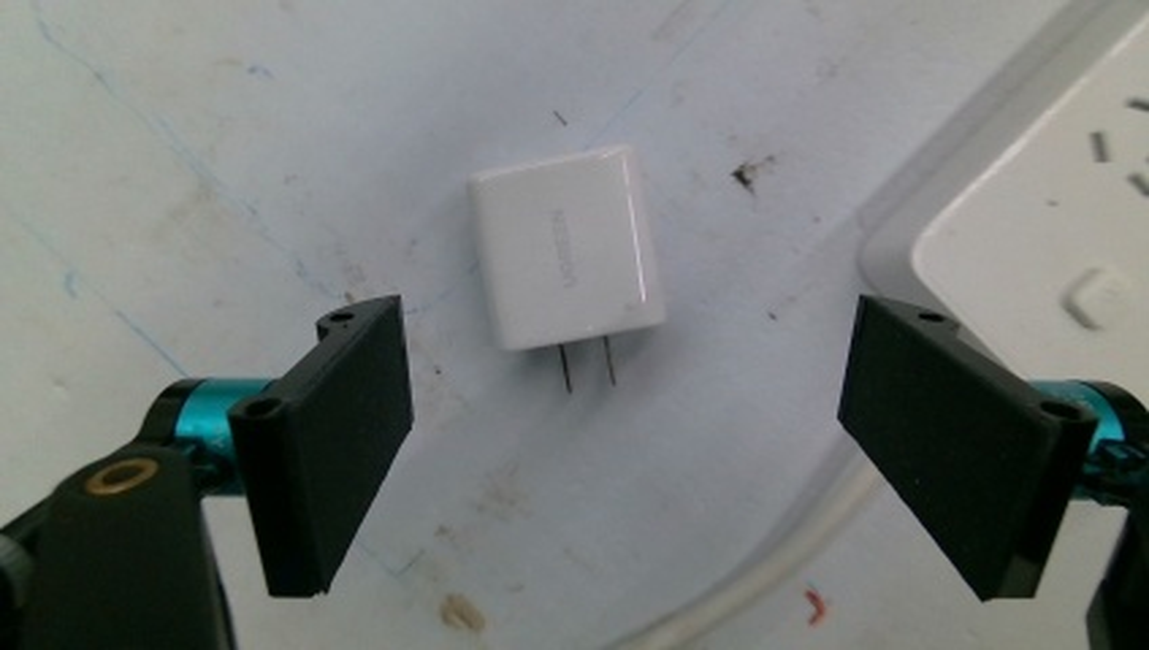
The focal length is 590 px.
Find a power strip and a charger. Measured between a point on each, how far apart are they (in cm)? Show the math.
Power strip: pixel (1012, 245), depth ≈ 14.5 cm
Charger: pixel (573, 283), depth ≈ 15.3 cm
Offset across the image ≈ 11.0 cm
Depth offset = 15.3 − 14.5 = 0.8 cm
Distance = √(offset across the image² + depth offset²) = √(11.0² + 0.8²) = 11.0 cm
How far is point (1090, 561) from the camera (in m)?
0.178
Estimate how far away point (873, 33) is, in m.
0.175
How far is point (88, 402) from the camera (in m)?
0.188
